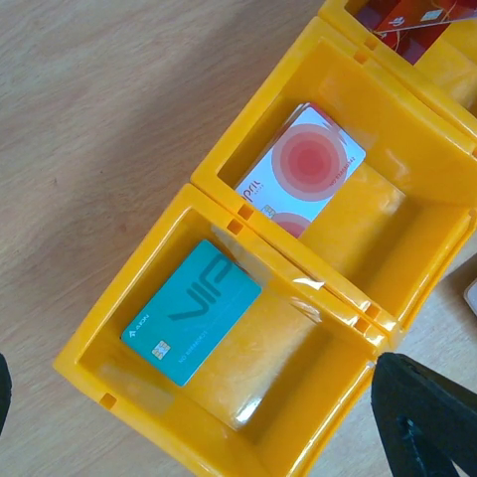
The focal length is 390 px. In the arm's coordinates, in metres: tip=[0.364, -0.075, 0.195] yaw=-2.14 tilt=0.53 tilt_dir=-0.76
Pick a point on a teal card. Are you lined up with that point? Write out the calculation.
Teal card: pixel (205, 297)
Going straight down, the gripper lands at: (164, 302)
Offset right in the image ≈ 0.028 m
Offset up in the image ≈ 0.003 m
Image right, in the arm's axes = (cos(yaw), sin(yaw)) = (cos(-2.14), sin(-2.14)) = (-0.539, -0.842)
Image up, in the arm's axes = (-sin(yaw), cos(yaw)) = (0.842, -0.539)
Move = offset right × image right + offset up × image up = 0.028 × (-0.539, -0.842) + 0.003 × (0.842, -0.539) = (-0.013, -0.025) m
New position = tip + move = (0.364, -0.075) + (-0.013, -0.025) = (0.351, -0.100) m
Length of the move = √((-0.013)² + (-0.025)²) = 0.028 m
Lined up (within 0.02 m)? 0.028 ≥ 0.02, so no
